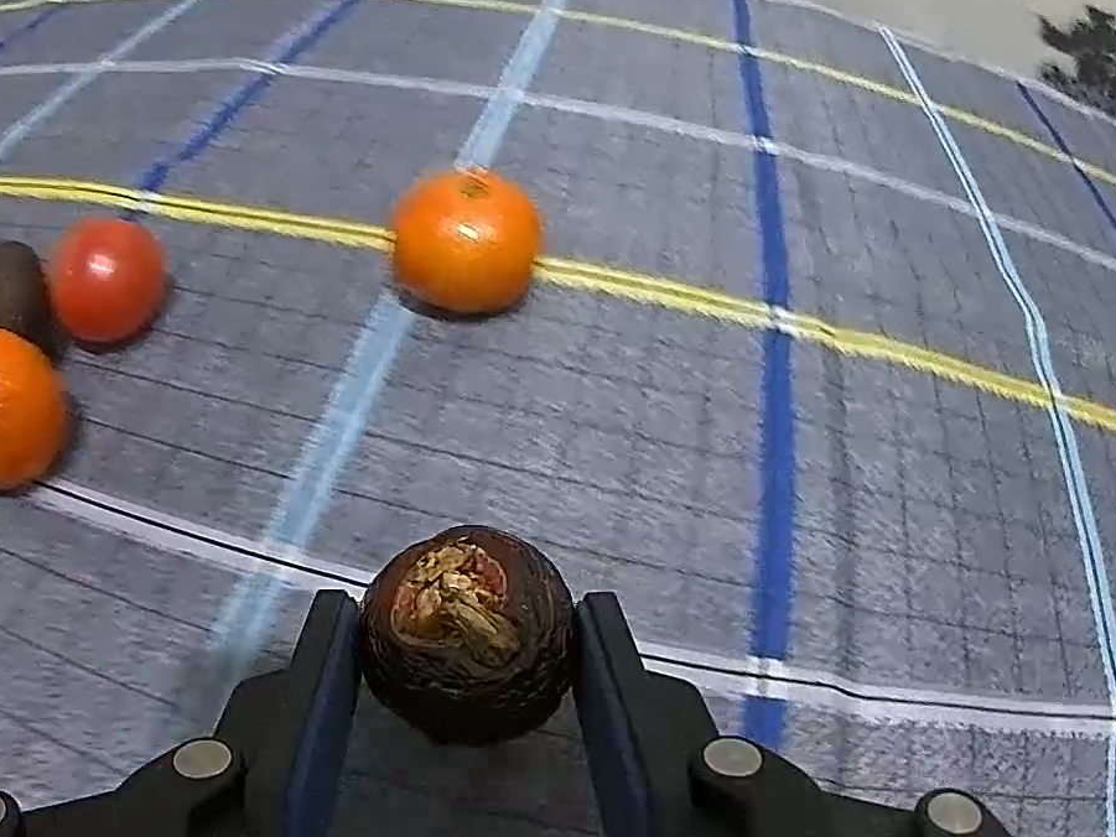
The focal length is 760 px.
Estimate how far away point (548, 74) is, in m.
0.30
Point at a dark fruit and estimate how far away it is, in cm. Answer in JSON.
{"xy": [465, 627], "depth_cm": 10.5}
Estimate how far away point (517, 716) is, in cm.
10.6
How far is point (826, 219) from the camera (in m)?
0.24
